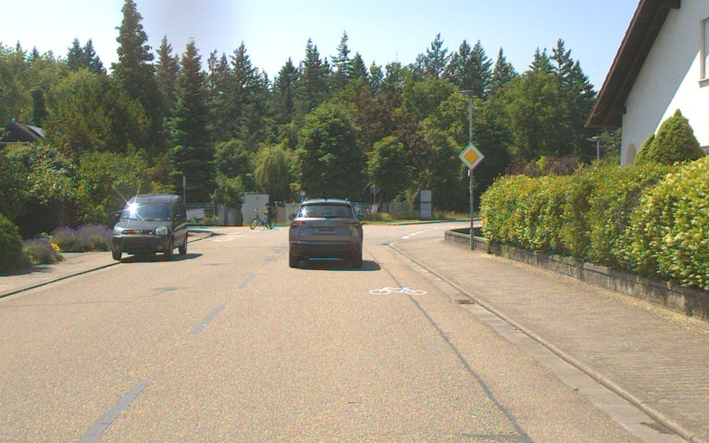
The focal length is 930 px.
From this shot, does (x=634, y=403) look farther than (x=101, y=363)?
No

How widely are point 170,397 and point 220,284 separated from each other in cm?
1047

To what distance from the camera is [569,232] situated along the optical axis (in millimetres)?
17596

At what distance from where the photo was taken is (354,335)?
10.9 meters

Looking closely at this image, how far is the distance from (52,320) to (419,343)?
5323mm

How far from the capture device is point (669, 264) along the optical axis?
12253mm

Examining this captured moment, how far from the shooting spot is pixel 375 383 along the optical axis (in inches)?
318

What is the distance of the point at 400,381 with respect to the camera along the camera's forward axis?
8155 millimetres

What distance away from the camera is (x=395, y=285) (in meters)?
17.5

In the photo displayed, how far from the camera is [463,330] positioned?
1148 centimetres

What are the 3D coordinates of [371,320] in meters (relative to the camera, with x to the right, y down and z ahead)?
(0.22, 1.25, 12.26)

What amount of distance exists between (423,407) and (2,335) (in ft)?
20.4

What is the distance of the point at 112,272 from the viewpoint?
21.6 meters

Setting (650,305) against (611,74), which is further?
(611,74)

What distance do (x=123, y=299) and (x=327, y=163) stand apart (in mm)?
60501

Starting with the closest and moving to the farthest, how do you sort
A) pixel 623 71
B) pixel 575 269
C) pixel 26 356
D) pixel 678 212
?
pixel 26 356, pixel 678 212, pixel 575 269, pixel 623 71

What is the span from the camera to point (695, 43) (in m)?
21.6

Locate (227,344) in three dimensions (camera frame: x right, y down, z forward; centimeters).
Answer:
(-137, 127, 1009)

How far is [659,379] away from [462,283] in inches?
369

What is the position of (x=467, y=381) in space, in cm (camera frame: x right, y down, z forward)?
(99, 134, 820)

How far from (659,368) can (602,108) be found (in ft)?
63.0

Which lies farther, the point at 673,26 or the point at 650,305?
the point at 673,26

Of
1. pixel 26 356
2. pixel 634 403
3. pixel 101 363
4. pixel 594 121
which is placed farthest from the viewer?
pixel 594 121
